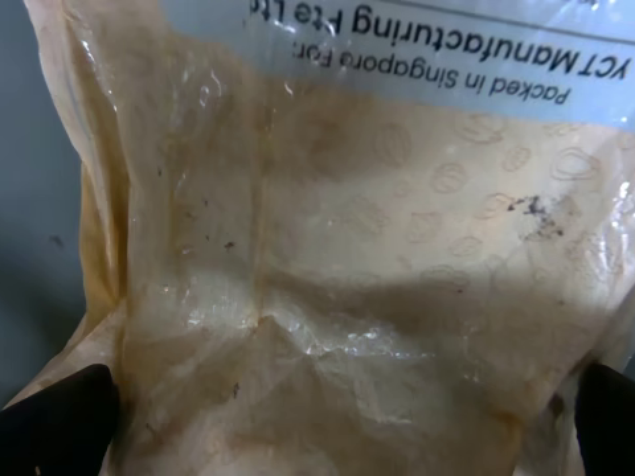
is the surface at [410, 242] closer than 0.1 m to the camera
yes

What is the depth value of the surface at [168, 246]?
I'd estimate 0.093 m.

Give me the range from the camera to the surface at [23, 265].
About 0.112 m from the camera.

